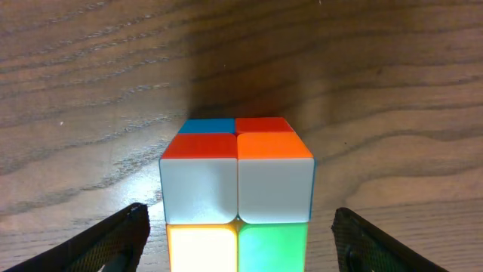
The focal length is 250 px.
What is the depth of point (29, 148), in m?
0.126
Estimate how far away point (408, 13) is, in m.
0.111
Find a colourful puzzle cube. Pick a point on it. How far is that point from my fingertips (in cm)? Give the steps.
Where the fingertips would meet: at (238, 225), depth ≈ 9.5 cm
Colourful puzzle cube: at (237, 162), depth ≈ 7.7 cm
Forward = object depth - fingertip depth = 7.7 - 9.5 = -1.8 cm
Right of the fingertips ≈ 0.0 cm
Down from the fingertips ≈ -2.6 cm
Straight-line distance = √(forward² + right² + down²) = √((-1.8)² + 0.0² + (-2.6)²) = 3.2 cm
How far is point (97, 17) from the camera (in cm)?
10.9
